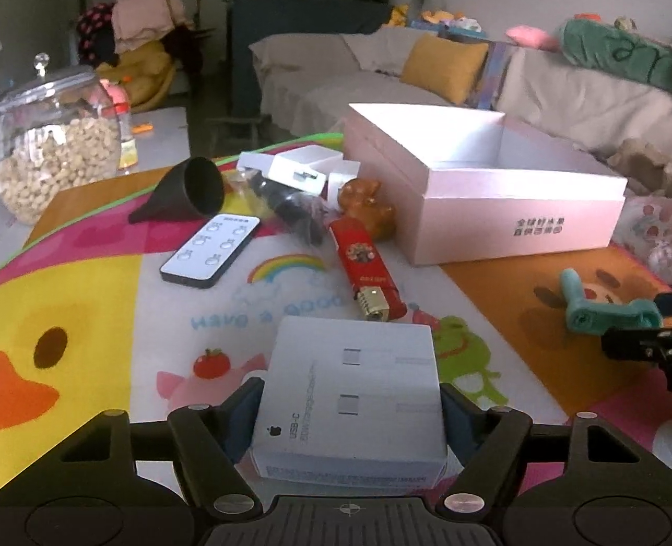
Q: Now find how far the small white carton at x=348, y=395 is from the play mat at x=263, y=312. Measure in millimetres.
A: about 93mm
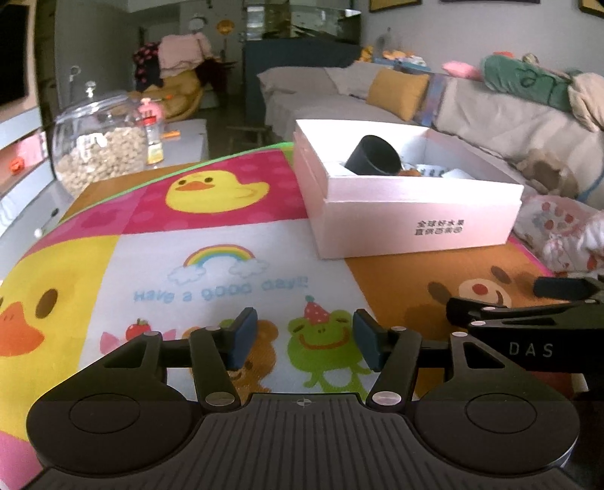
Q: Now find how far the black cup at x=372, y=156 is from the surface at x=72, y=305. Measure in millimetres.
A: about 284mm
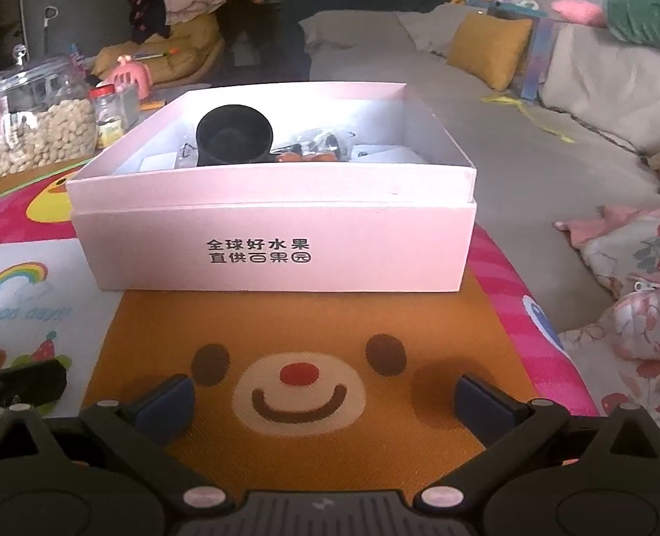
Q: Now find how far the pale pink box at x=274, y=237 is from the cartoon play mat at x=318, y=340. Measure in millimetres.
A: about 50mm
